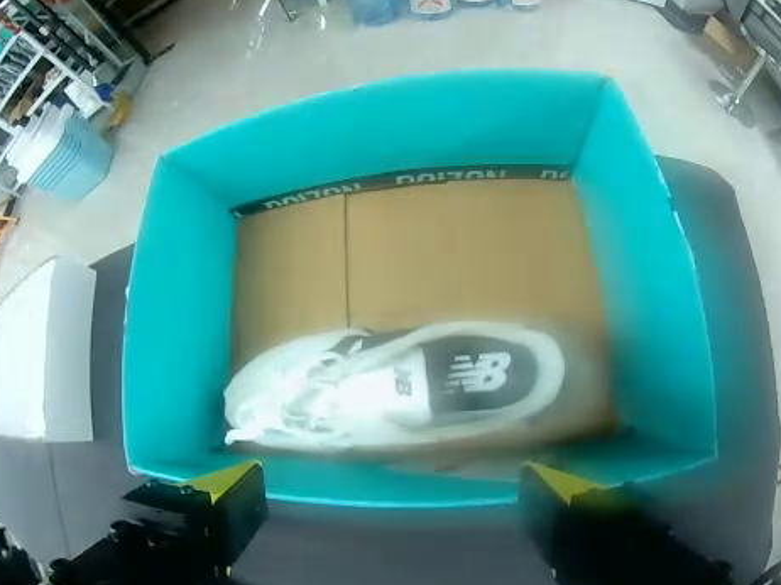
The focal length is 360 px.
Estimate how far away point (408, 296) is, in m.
0.341
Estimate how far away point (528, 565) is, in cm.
28.7
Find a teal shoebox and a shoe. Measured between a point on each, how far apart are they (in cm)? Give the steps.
Teal shoebox: pixel (529, 122), depth ≈ 25.4 cm
Shoe: pixel (345, 389), depth ≈ 24.4 cm
Difference across the image ≈ 27.0 cm
Depth difference = 25.4 - 24.4 = 1.0 cm
Straight-line distance = sqrt(difference across the image^2 + depth difference^2) = sqrt(27.0^2 + 1.0^2) = 27.0 cm
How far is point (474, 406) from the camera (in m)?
0.228
